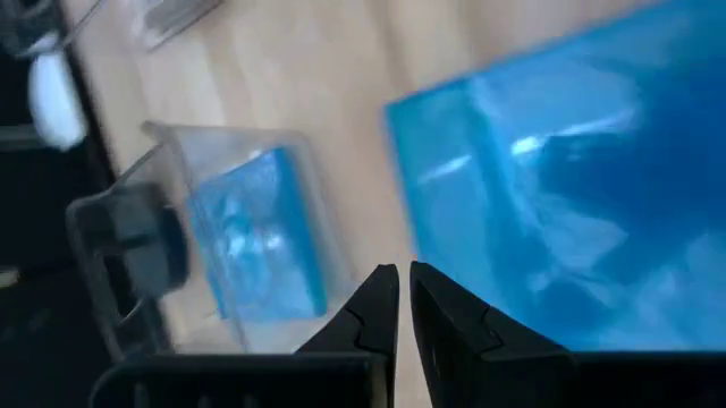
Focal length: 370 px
The depth of the spot at (481,150) is 17.4cm.
Taking depth into account, the spot at (655,207) and the spot at (589,296) are 4.6cm apart.
The camera is separated from the spot at (589,296) by 15.9cm.
Between the spot at (526,236) and the spot at (11,128), the more distant from the lens is the spot at (11,128).
The distance between the camera and the spot at (619,92) comes out to 13.5cm.
The vector from the spot at (11,128) to the spot at (526,236) has a length of 70.2cm.
